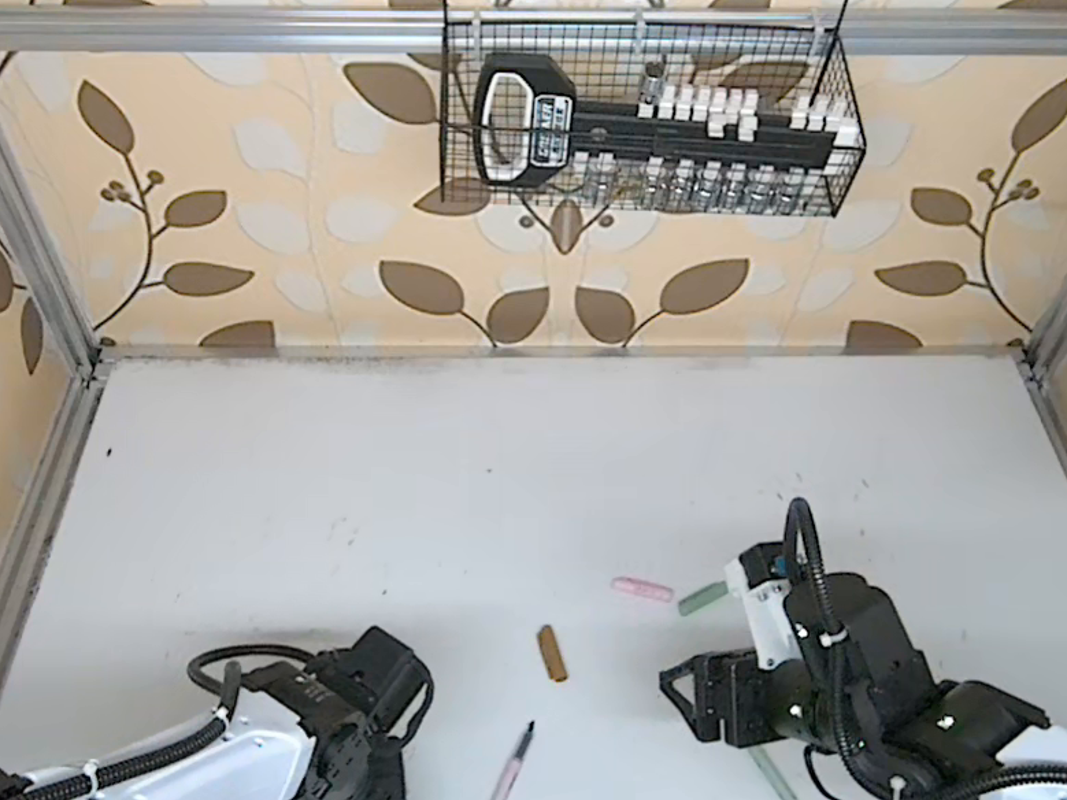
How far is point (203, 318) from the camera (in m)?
1.228
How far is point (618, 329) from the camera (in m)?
1.239
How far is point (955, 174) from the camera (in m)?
1.066
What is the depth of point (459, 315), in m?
1.225
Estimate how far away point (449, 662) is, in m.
0.966
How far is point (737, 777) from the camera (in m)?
0.898
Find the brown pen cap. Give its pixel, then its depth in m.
(555, 662), 0.957 m
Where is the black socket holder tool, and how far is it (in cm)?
(667, 147), 85.5 cm
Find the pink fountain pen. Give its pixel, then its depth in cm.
(503, 792), 88.3 cm
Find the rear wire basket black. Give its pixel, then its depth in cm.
(566, 92), 83.0 cm
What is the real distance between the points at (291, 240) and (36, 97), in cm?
28.6
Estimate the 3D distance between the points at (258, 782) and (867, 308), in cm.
92.3
